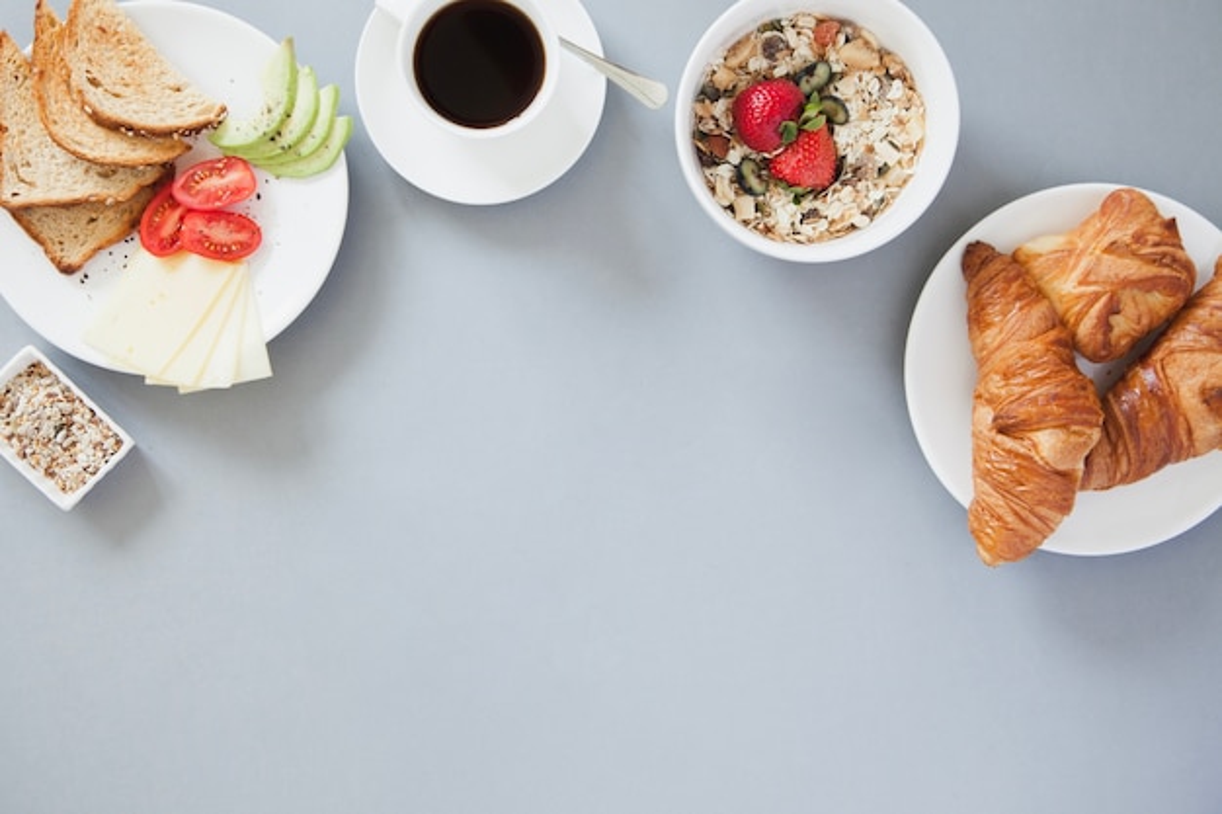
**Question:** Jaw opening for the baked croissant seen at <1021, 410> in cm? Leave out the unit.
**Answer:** 6.2

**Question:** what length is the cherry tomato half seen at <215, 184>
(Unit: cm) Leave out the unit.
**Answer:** 4.2

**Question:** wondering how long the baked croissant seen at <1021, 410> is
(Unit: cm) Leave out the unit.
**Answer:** 15.1

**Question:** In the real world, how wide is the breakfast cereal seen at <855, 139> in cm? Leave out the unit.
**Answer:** 12.0

